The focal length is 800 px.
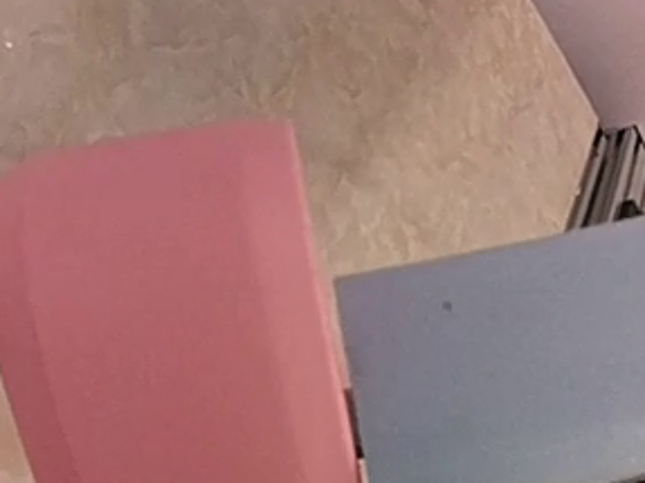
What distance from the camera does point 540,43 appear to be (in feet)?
2.085

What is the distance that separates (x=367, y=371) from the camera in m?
0.073

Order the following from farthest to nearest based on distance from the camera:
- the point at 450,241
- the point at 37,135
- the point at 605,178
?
1. the point at 605,178
2. the point at 450,241
3. the point at 37,135

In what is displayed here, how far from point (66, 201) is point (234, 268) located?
0.63 inches

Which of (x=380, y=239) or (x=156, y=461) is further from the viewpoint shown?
(x=380, y=239)

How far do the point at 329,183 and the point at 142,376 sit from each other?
1.083ft

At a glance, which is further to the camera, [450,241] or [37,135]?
[450,241]

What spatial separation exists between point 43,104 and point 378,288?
0.240 metres

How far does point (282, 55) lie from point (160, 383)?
1.122 feet

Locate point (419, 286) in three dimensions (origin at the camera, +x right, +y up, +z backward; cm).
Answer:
(0.9, -0.4, -7.7)

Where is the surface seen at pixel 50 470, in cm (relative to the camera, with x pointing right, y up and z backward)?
(-2.4, -2.0, -6.6)

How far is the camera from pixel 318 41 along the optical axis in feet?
1.355

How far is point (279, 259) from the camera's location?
0.066m

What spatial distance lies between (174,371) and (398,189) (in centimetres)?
37.3

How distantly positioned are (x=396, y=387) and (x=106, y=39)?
275mm

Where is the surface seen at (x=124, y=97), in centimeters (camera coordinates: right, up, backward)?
(-8.0, 5.8, -31.2)

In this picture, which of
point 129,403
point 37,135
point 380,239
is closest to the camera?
point 129,403

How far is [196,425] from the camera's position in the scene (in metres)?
0.065

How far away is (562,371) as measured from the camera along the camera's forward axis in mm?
72

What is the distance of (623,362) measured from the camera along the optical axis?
0.235ft

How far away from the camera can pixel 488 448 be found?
0.230 feet

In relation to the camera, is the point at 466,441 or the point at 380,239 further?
the point at 380,239

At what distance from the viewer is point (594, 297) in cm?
7.5
